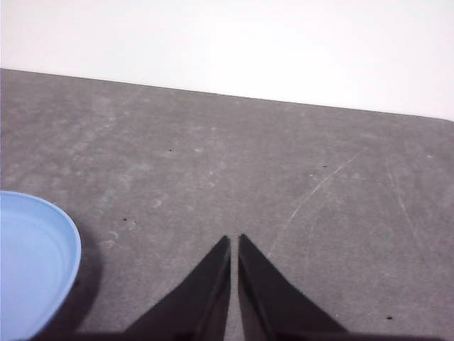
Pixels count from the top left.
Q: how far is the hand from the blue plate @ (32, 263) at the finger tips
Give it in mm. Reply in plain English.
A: roughly 221 mm
